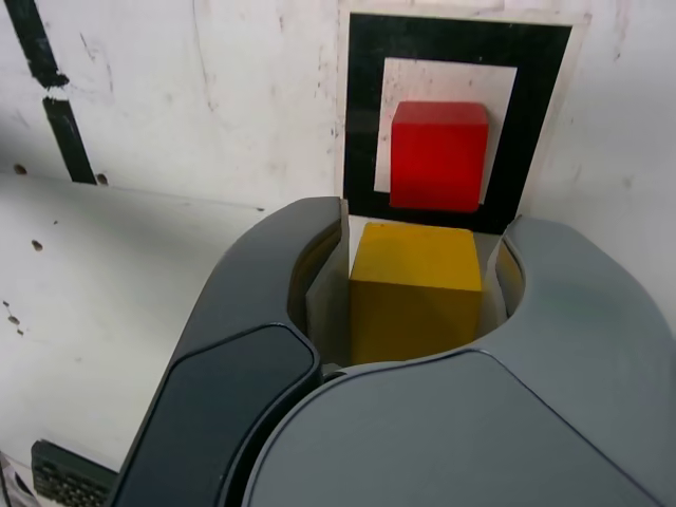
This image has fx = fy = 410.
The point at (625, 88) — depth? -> Depth: 18.0 centimeters.
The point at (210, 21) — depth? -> Depth: 20.4 centimeters.
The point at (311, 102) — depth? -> Depth: 21.5 centimeters.
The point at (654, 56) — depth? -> Depth: 17.1 centimeters.
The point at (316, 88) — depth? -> Depth: 21.0 centimeters.
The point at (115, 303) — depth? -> Depth: 34.2 centimeters.
